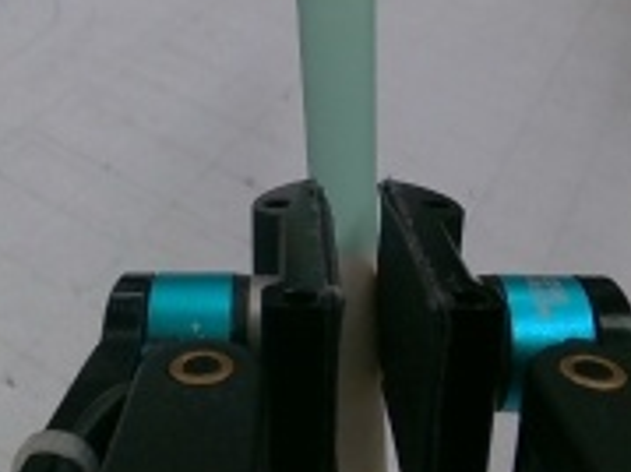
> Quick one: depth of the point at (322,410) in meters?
0.076
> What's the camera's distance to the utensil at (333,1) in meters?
0.116
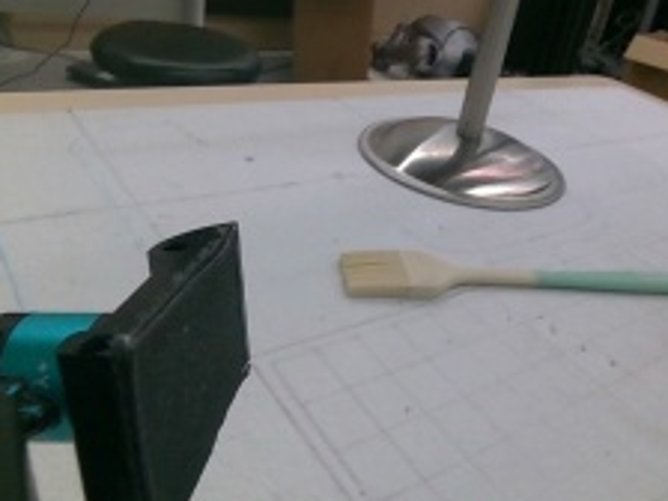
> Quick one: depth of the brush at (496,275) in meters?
0.327
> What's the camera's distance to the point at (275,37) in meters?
2.522
